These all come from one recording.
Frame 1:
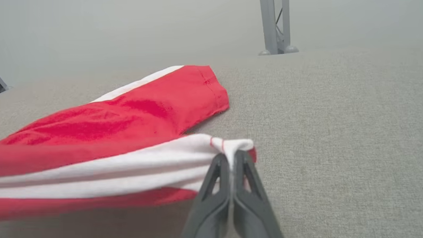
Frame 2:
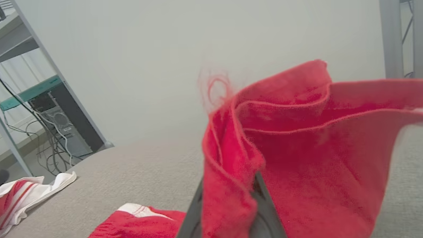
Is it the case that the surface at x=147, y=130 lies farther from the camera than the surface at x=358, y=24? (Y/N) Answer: Y.
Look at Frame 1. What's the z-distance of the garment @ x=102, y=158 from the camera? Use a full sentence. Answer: The garment @ x=102, y=158 has a depth from the camera of 13.0cm.
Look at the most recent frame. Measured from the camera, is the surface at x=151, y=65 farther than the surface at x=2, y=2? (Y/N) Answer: N.
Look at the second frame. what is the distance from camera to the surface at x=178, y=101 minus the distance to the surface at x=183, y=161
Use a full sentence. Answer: The difference in camera distance, the surface at x=178, y=101 minus the surface at x=183, y=161, is 41.1cm.
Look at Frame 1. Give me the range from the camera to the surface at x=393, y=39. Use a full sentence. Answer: The surface at x=393, y=39 lies at roughly 66.3cm from the camera.
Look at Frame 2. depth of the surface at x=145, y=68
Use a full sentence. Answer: In camera coordinates, the surface at x=145, y=68 has a depth of 79.5cm.
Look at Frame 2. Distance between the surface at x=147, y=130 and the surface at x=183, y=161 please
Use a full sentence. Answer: The segment joining the surface at x=147, y=130 and the surface at x=183, y=161 has a length of 57.8cm.
